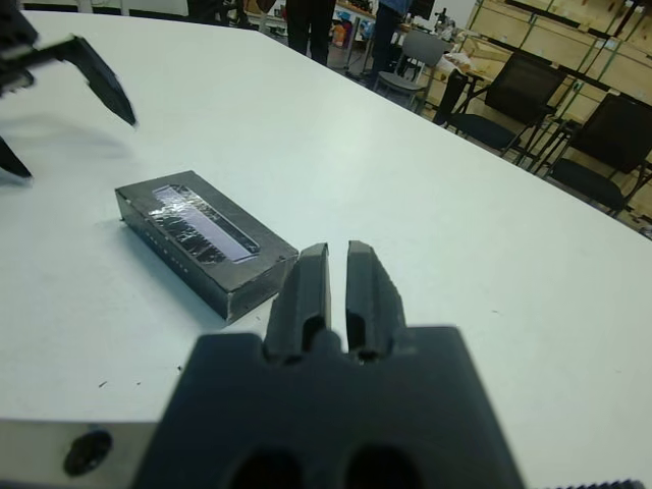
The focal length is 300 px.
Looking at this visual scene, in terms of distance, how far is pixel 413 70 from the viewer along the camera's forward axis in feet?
9.935

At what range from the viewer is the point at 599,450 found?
0.580ft

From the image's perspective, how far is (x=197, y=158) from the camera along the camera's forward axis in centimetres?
28.8

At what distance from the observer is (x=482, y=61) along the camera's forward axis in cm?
257.8

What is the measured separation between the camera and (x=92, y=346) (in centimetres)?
14.3

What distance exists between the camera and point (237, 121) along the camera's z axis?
0.371 m

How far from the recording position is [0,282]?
0.498ft

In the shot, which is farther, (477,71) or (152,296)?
(477,71)

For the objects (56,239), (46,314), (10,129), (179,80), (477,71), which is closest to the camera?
(46,314)

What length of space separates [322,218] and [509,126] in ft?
8.979

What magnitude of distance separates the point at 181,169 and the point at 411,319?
9.16 inches

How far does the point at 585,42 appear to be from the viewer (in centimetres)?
208.4

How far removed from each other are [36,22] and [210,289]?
64.3 centimetres

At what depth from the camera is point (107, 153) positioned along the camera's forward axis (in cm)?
25.7

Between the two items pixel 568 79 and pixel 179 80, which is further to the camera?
pixel 568 79

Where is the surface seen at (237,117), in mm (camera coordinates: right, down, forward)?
(-124, -182, 382)

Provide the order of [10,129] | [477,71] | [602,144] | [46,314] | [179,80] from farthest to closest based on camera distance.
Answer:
[477,71] → [602,144] → [179,80] → [10,129] → [46,314]

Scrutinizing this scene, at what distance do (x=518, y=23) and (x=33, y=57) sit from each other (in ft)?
10.896

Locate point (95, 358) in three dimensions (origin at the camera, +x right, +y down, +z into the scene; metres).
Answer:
(-0.113, 0.045, 0.140)

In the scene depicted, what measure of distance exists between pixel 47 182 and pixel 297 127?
281 millimetres

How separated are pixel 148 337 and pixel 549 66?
112.11 inches

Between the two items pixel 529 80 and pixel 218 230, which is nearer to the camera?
pixel 218 230

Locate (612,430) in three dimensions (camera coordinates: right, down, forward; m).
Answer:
(0.180, 0.110, 0.190)
